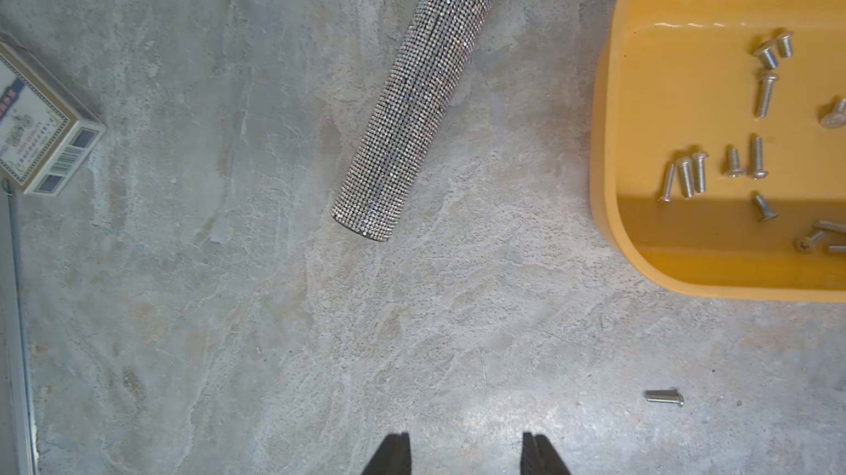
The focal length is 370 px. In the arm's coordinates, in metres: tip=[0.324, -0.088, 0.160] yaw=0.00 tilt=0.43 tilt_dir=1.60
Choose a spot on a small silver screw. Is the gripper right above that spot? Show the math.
Small silver screw: pixel (769, 77)
Going straight down, the gripper lands at: (473, 307)
Gap right in the image ≈ 0.179 m
Gap up in the image ≈ 0.135 m
Image right, in the arm's axes = (cos(yaw), sin(yaw)) = (cos(0.00), sin(0.00)) = (1.000, 0.000)
Image up, in the arm's axes = (-sin(yaw), cos(yaw)) = (0.000, 1.000)
Move = gap right × image right + gap up × image up = 0.179 × (1.000, 0.000) + 0.135 × (0.000, 1.000) = (0.179, 0.135) m
Goal = tip + move = (0.324, -0.088) + (0.179, 0.135) = (0.503, 0.047) m
Length of the move = √(0.179² + 0.135²) = 0.224 m
Lined up (within 0.02 m)? 0.224 ≥ 0.02, so no
